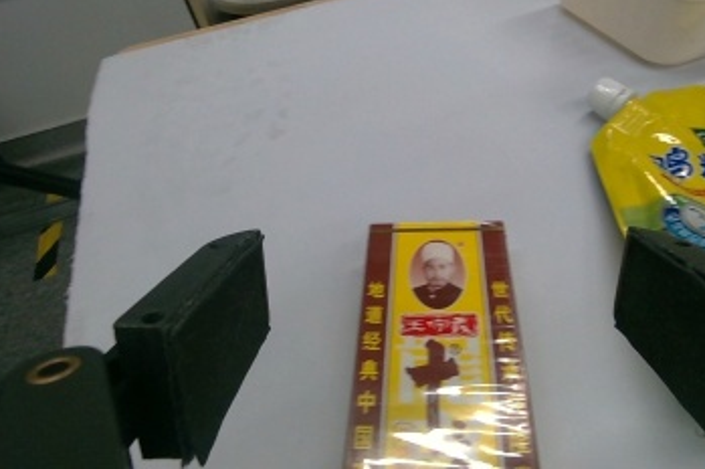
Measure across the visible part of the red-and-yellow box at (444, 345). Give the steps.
Physical size ≈ 5.6 cm
Endpoints: (358, 345), (520, 345)
Size in the image = 520 − 358 = 162 px
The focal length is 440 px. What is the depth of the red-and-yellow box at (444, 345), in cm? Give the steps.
Distance = focal length × physical size / size in the image = 440 × 5.6 / 162 = 15.2 cm
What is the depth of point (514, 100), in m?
0.285
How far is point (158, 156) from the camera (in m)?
0.275
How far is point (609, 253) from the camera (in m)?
0.200
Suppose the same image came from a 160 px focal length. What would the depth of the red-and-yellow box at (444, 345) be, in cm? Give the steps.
Distance = focal length × physical size / size in the image = 160 × 5.6 / 162 = 5.5 cm
